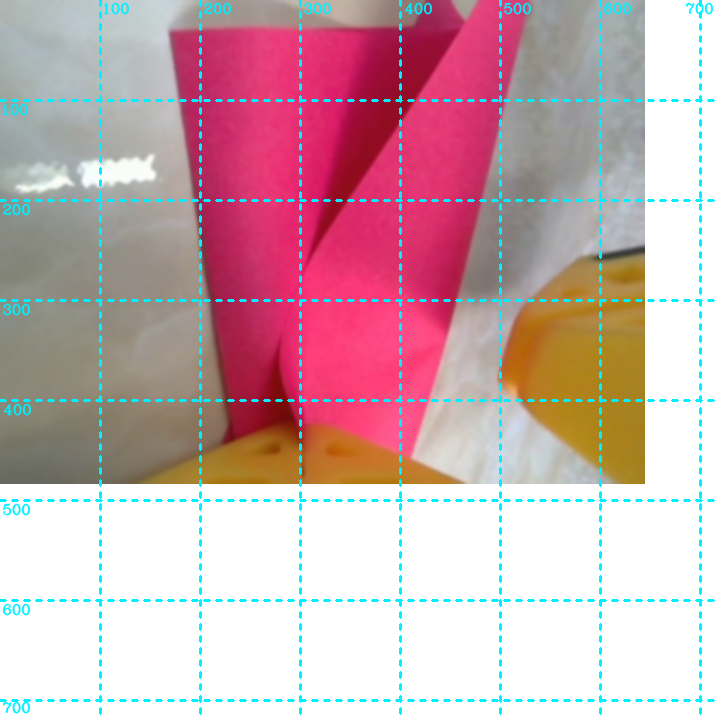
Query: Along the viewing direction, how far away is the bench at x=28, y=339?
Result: That's 5.6 centimeters.
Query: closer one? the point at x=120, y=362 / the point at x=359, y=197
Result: It looks like the point at x=120, y=362 is nearer.
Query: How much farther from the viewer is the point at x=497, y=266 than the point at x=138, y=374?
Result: Roughly 8.3 centimeters farther from the camera.
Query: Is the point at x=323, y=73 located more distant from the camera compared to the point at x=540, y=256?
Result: No
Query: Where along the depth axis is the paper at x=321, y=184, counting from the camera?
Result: The camera is 8.6 centimeters from the paper at x=321, y=184.
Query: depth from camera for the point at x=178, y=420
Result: That's 7.3 centimeters.
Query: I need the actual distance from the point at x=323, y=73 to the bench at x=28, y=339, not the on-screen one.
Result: approx 5.8 centimeters
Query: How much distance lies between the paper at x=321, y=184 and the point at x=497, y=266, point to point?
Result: About 8.4 centimeters.
